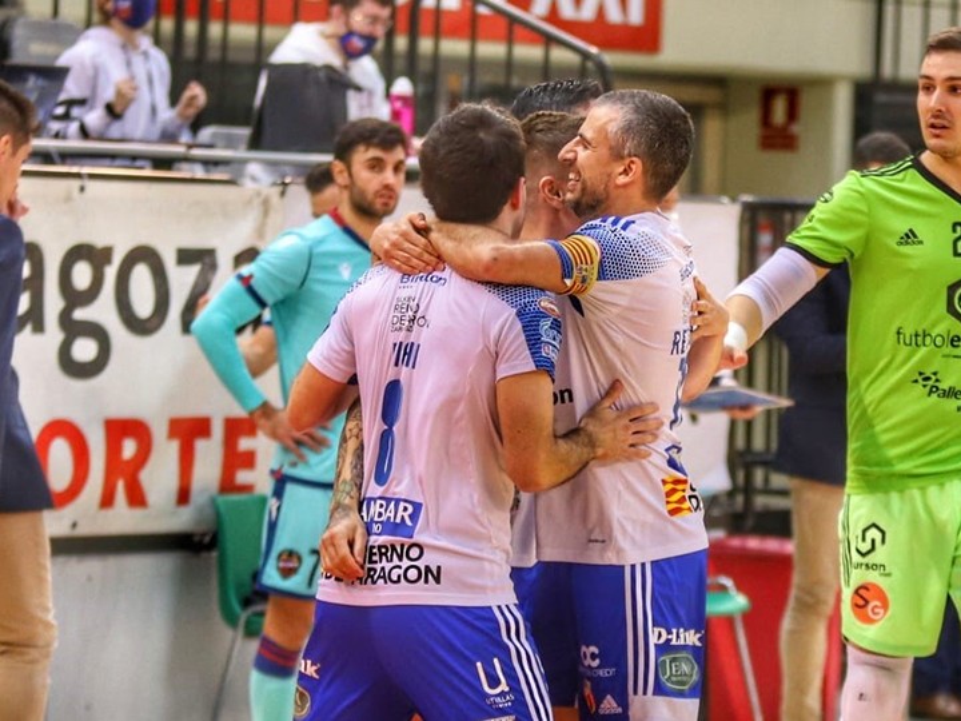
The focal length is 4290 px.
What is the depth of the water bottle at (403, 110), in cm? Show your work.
Edge pixels: (405, 76), (408, 137)
Physical span: about 26.5 cm
Span in the image = sqrt((408 - 405)^2 + (137 - 76)^2) = 61 px
Distance from the camera = focal length * physical span / span in the image = 4290 * 26.5 / 61 = 1863.7 cm
